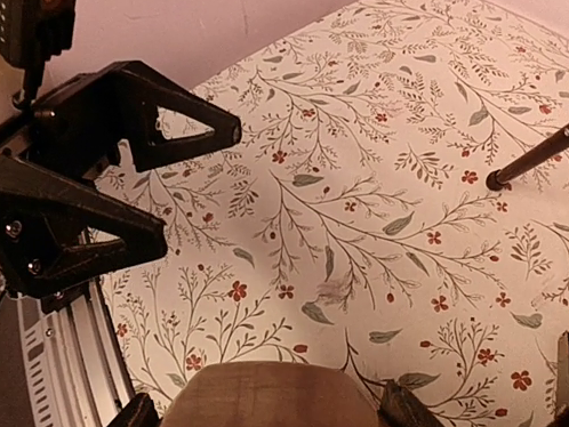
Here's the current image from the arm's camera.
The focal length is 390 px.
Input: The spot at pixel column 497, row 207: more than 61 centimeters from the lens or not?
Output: no
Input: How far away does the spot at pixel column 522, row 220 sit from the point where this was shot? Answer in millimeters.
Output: 313 millimeters
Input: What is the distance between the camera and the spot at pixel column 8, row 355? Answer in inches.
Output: 14.6 inches
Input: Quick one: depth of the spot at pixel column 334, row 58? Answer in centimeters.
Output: 52.3 centimeters
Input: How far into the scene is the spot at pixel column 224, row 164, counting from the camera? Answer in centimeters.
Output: 45.3 centimeters
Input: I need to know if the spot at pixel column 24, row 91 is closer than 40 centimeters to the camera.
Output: yes
